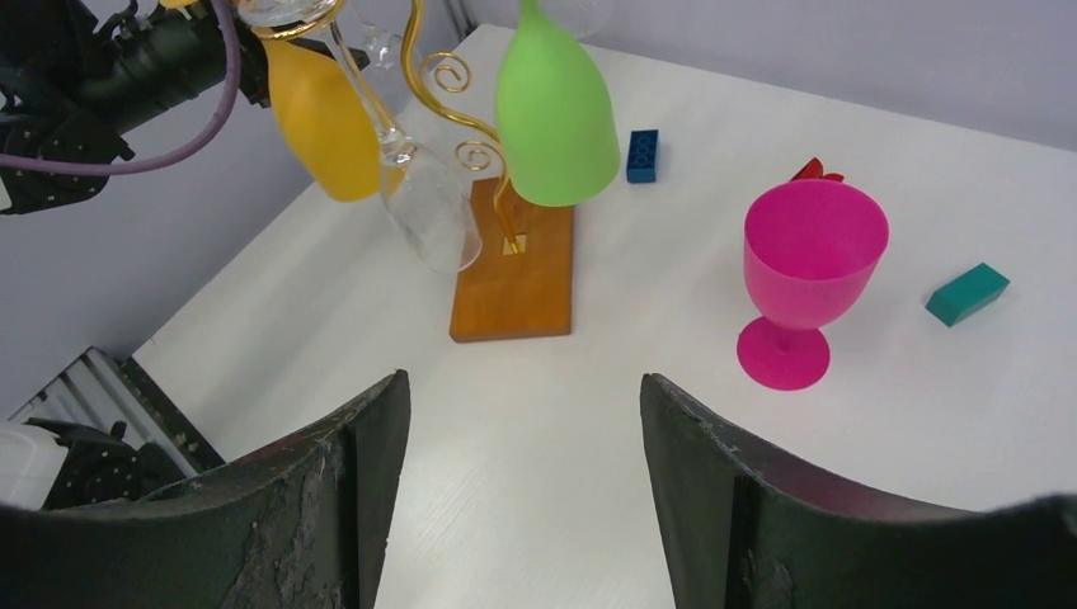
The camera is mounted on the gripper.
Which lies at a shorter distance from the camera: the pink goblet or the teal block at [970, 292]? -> The pink goblet
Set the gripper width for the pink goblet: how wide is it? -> Around 3.0 inches
